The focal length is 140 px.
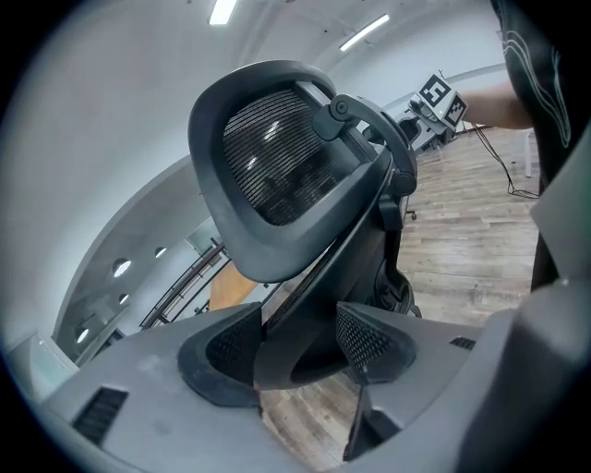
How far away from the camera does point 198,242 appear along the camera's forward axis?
6.780 meters

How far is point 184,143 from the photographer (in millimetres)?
1305

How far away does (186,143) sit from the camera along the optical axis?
131.8cm

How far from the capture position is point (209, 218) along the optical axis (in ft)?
21.691

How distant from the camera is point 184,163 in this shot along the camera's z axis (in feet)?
4.595

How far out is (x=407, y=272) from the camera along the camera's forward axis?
1004 millimetres

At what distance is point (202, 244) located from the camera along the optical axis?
22.442ft

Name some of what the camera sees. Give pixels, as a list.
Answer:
- backrest [278, 167]

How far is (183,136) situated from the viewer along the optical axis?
1.296m
